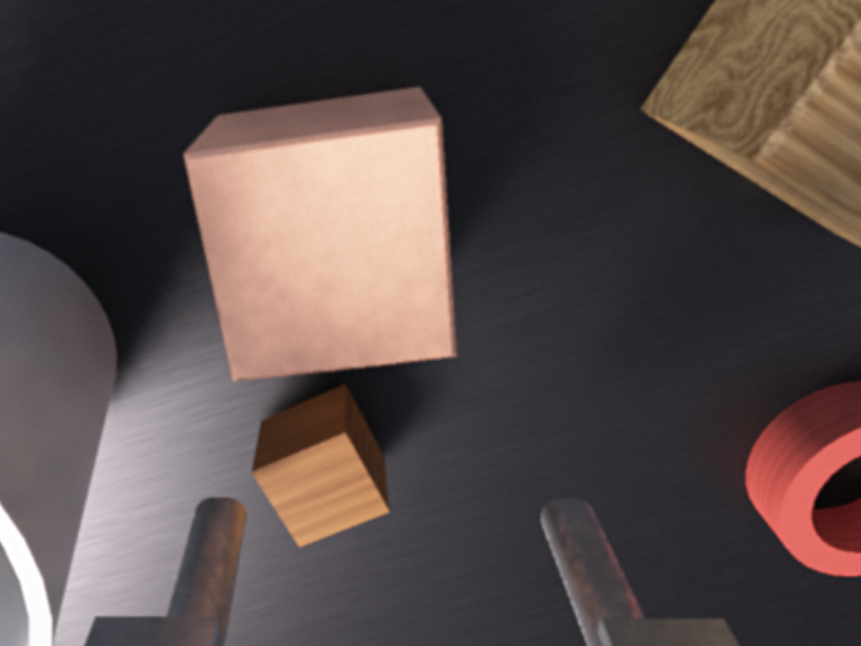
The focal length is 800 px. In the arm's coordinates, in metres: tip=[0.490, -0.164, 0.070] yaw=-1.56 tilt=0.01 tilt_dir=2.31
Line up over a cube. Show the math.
Cube: at (321, 466)
Where the gripper would land: (386, 436)
Offset right in the picture ≈ -0.017 m
Offset up in the picture ≈ 0.006 m, ignoring height (the point only appears below the landing spot because of the viewpoint)
Picture right, in the arm's axes = (cos(yaw), sin(yaw)) = (cos(-1.56), sin(-1.56)) = (0.011, -1.000)
Picture up, in the arm's axes = (-sin(yaw), cos(yaw)) = (1.000, 0.011)
Move = offset right × picture right + offset up × picture up = -0.017 × (0.011, -1.000) + 0.006 × (1.000, 0.011) = (0.006, 0.017) m
New position = tip + move = (0.490, -0.164) + (0.006, 0.017) = (0.496, -0.147) m
Length of the move = √(0.006² + 0.017²) = 0.018 m
Lined up before the move (within 0.02 m)? 0.018 < 0.02, so yes
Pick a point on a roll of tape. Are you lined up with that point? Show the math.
Roll of tape: at (809, 461)
Where the gripper would land: (386, 436)
Offset right in the picture ≈ 0.100 m
Offset up in the picture ≈ 0.005 m, ignoring height (the point only appears below the landing spot because of the viewpoint)
Picture right, in the arm's axes = (cos(yaw), sin(yaw)) = (cos(-1.56), sin(-1.56)) = (0.011, -1.000)
Picture up, in the arm's axes = (-sin(yaw), cos(yaw)) = (1.000, 0.011)
Move = offset right × picture right + offset up × picture up = 0.100 × (0.011, -1.000) + 0.005 × (1.000, 0.011) = (0.006, -0.100) m
New position = tip + move = (0.490, -0.164) + (0.006, -0.100) = (0.496, -0.264) m
Length of the move = √(0.006² + (-0.100)²) = 0.100 m
Lined up (within 0.02 m)? 0.100 ≥ 0.02, so no
